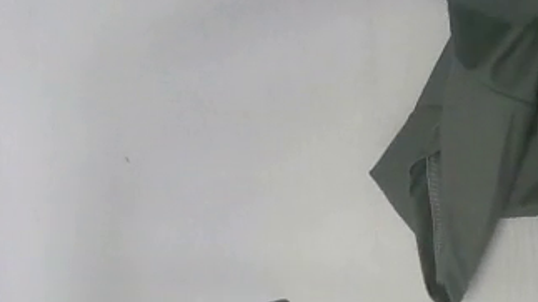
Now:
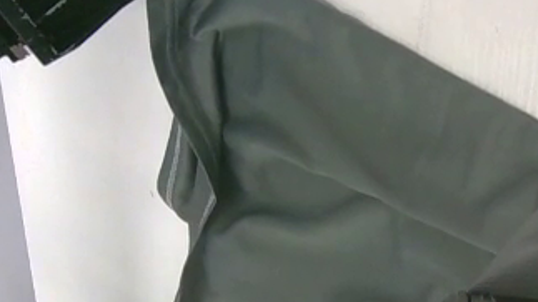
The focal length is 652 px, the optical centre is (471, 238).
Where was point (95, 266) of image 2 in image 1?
[68, 262]
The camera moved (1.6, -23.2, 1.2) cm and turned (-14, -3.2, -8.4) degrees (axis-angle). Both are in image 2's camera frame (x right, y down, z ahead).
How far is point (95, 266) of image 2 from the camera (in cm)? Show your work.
Match in image 1: (68, 262)
Lens distortion: small
Corrected for the turn = (68, 262) rotated by (14, 3.2, 8.4) degrees = (117, 46)
Shift in y = 46 - 266 = -220 px
Pixels from centre = 46 - 238 = -192 px
Depth = (focal length * move down - pixels from centre * move ahead) / shift = (652 * (-23.2) - (-192) * 1.2) / (-220) = (-15126.4 - (-230.4)) / (-220) = -14896 / (-220) = 67.7 cm
